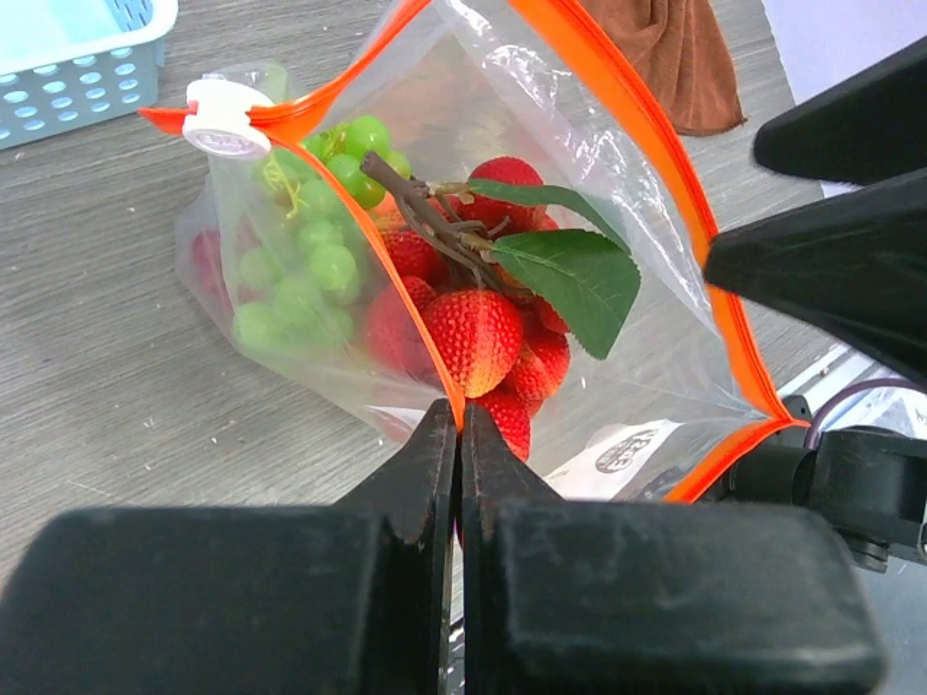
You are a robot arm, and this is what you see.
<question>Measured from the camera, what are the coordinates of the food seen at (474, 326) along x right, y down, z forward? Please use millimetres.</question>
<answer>[3, -8, 185]</answer>
